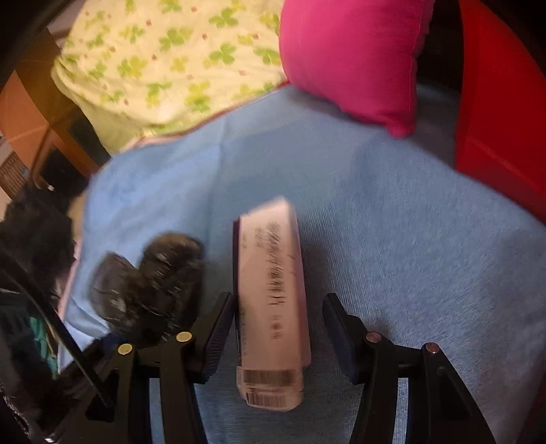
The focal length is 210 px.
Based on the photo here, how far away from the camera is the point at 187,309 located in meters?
0.150

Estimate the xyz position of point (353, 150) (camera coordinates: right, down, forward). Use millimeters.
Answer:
(75, -89, 184)

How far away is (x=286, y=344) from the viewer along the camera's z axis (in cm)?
9.7

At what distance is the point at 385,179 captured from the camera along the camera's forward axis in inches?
6.15

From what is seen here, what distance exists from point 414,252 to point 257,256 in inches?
4.09

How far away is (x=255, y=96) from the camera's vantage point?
490 millimetres

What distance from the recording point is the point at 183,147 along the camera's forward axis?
40.5 cm

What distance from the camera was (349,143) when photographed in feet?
0.632

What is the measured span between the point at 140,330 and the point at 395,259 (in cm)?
18.5

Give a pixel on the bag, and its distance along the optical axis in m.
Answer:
[150,287], 0.143 m

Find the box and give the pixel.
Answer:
[270, 301]

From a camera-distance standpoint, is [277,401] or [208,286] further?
[208,286]

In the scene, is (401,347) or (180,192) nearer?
(401,347)

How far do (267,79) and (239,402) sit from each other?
685 millimetres

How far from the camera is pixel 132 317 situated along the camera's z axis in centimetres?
12.3

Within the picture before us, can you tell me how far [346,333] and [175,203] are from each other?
269mm

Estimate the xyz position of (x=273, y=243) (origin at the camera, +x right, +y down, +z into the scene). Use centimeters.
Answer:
(-0.2, 0.1, 12.0)

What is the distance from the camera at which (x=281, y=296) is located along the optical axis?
106 millimetres

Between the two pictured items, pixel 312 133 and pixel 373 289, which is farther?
pixel 312 133
